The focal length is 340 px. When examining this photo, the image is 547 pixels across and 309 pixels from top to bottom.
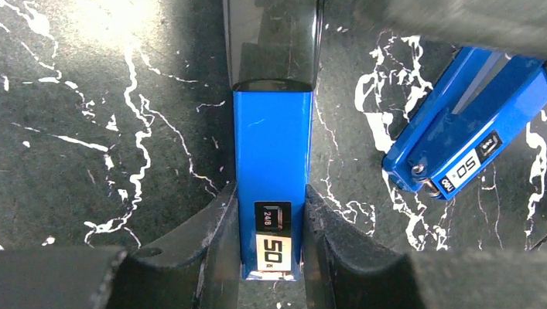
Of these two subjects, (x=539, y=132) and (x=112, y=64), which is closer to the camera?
(x=112, y=64)

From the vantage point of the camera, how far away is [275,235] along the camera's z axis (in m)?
0.12

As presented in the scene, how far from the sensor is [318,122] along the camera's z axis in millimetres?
174

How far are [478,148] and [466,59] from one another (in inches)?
2.31

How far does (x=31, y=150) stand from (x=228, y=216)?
3.17 inches

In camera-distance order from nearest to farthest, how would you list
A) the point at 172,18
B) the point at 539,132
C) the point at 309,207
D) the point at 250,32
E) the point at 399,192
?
1. the point at 250,32
2. the point at 309,207
3. the point at 172,18
4. the point at 399,192
5. the point at 539,132

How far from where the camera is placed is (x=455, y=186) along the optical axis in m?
0.18

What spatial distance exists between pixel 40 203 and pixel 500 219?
30.9cm

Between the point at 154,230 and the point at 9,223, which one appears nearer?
the point at 9,223

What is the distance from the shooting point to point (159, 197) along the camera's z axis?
14.7 cm

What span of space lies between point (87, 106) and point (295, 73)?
0.278 ft

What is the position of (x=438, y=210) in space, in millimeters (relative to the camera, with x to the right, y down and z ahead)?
(115, 39, 231)

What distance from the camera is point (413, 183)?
197mm

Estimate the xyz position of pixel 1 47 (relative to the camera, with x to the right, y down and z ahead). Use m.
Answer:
(-0.093, -0.037, 0.113)

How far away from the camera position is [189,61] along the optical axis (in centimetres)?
14.0

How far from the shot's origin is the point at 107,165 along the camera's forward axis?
0.444 feet

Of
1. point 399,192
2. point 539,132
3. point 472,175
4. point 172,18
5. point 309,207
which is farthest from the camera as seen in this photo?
point 539,132

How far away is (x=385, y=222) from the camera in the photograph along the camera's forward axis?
21.1 centimetres

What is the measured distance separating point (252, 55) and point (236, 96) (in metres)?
0.01

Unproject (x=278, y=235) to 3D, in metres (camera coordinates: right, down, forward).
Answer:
(0.002, 0.029, 0.121)

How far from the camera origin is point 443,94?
0.20 meters

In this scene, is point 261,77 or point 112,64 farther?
point 112,64
